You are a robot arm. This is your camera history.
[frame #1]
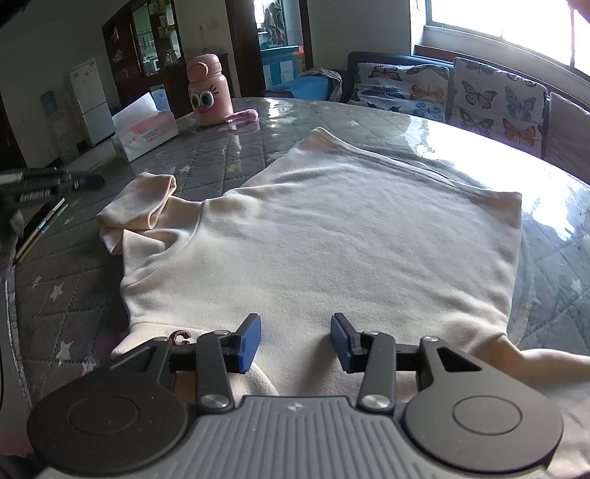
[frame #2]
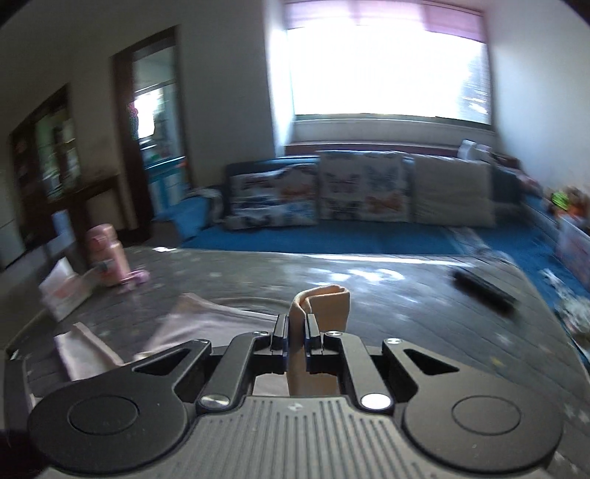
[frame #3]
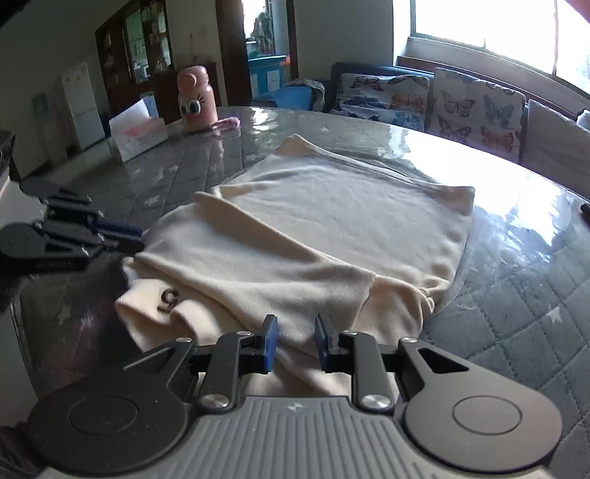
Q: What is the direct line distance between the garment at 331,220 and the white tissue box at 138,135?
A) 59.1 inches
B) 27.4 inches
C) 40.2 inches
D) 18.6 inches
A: D
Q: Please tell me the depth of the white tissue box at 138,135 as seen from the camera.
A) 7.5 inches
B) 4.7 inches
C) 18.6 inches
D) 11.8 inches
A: C
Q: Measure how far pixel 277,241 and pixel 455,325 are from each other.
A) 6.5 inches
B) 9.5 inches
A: A
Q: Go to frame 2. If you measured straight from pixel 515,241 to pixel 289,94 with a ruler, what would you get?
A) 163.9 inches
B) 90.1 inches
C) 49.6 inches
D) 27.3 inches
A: B
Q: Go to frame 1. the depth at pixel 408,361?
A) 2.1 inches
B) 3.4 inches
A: B
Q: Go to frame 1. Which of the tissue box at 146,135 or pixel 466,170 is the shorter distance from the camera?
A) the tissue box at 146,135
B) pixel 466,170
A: B
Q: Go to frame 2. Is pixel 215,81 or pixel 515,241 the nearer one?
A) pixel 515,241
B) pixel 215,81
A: A
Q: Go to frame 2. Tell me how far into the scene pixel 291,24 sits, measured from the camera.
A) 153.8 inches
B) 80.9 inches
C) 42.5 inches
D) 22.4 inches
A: B
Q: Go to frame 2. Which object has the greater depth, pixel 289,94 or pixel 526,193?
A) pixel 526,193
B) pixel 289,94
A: B
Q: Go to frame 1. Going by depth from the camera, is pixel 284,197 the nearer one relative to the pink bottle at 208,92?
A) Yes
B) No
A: A
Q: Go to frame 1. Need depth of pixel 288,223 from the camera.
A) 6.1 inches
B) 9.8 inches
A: B
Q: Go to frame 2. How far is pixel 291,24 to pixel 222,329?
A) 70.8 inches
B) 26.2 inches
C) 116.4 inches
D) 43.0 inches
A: C
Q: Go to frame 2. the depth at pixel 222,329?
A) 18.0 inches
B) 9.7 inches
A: A
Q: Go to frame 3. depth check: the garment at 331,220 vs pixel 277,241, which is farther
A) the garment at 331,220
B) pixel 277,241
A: A
